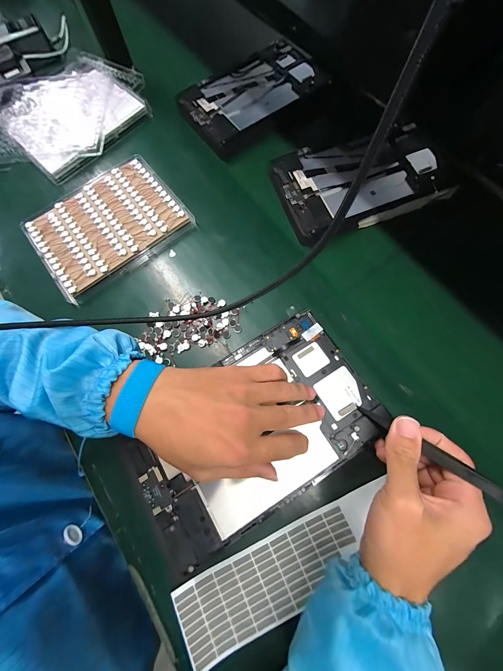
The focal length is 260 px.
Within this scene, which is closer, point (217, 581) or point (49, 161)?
point (217, 581)

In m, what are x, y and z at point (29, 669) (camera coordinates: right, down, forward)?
(-0.129, 0.194, 0.153)

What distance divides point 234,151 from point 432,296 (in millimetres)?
391

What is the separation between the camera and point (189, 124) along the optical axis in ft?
1.476

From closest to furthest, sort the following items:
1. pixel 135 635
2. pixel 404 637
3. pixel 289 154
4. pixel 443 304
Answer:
pixel 404 637
pixel 135 635
pixel 443 304
pixel 289 154

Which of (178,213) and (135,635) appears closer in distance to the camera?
(135,635)

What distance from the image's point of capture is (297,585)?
0.873 feet

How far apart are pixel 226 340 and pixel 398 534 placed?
9.83 inches

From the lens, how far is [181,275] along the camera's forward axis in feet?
1.251

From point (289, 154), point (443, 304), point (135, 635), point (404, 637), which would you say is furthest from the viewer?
point (289, 154)

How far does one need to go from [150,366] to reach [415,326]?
1.075 ft

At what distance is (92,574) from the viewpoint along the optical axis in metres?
0.244

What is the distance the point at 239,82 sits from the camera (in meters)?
0.475

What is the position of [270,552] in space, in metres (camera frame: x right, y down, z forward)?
(0.020, 0.228, 0.276)

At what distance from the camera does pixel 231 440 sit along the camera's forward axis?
180 mm

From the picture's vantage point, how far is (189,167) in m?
0.452

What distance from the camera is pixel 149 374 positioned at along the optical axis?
0.649 ft

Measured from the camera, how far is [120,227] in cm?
38.6

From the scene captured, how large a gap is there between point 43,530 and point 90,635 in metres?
0.088

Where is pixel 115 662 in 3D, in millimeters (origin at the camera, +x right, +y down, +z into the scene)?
(-108, 260, 208)

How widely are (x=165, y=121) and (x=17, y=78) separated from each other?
0.284 metres

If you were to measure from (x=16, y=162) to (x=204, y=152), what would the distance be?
0.304 m

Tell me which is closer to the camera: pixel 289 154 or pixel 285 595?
pixel 285 595
